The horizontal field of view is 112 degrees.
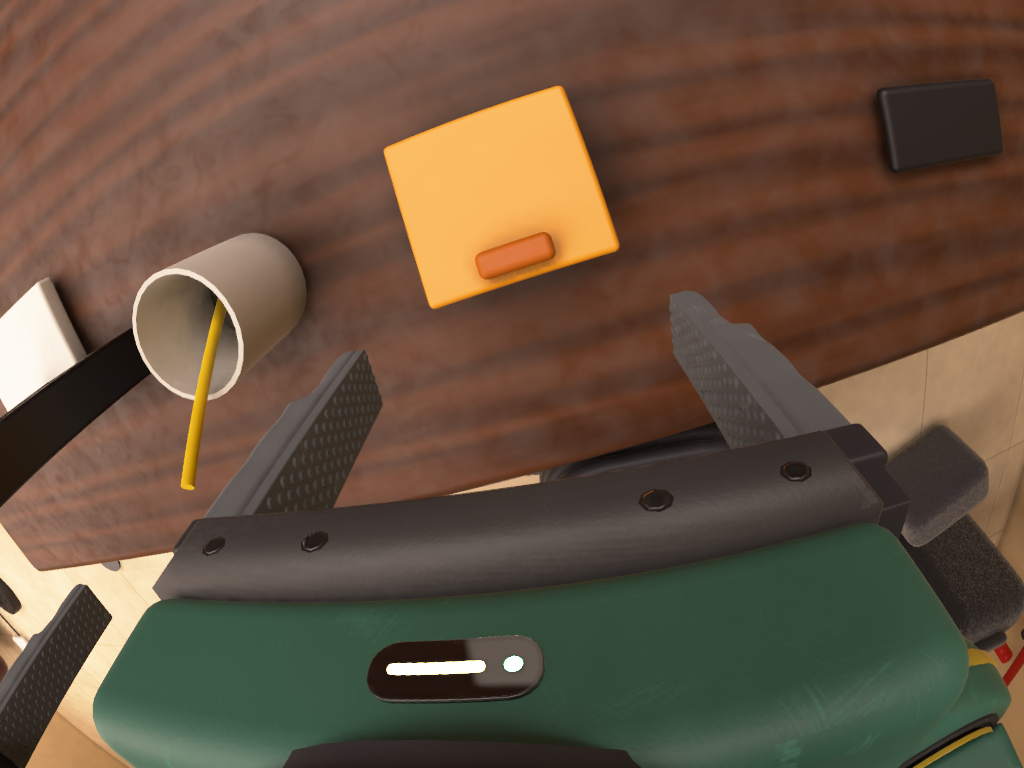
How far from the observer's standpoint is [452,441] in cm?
50.5

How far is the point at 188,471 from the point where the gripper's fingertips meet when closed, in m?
0.250

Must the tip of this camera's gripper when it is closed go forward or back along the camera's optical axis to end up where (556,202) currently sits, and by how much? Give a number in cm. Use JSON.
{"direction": "forward", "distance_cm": 13.0}

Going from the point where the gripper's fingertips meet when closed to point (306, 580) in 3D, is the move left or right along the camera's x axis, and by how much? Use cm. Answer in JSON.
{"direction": "left", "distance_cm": 3.1}

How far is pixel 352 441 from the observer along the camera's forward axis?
16.2cm

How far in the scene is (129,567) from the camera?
70.89 inches

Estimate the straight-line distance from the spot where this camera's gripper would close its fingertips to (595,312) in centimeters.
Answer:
27.0

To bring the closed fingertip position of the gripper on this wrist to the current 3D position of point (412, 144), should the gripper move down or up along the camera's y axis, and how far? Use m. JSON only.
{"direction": "up", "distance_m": 0.150}

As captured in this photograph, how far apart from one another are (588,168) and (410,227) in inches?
4.81

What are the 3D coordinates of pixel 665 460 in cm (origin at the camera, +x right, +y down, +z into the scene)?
(17.0, 8.5, 55.7)

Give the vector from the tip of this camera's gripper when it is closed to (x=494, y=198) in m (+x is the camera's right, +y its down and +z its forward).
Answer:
(-0.014, -0.107, 0.135)

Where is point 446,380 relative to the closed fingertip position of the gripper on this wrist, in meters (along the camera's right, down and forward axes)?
(-0.063, 0.009, 0.290)

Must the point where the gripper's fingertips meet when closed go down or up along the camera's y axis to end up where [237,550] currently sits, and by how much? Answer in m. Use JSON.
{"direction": "down", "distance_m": 0.039}

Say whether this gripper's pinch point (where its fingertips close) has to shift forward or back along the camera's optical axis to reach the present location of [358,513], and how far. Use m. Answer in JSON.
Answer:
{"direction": "back", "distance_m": 0.108}

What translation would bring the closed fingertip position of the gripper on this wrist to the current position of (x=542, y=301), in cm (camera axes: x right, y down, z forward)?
(2.3, -5.8, 25.4)

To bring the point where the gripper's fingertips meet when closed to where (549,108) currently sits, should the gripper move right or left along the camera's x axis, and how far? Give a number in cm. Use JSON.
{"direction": "right", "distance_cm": 2.2}

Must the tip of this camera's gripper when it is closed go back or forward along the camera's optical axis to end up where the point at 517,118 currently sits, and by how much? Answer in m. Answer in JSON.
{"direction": "forward", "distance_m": 0.125}

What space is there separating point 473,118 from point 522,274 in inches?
4.40

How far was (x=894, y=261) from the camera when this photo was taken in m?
0.404
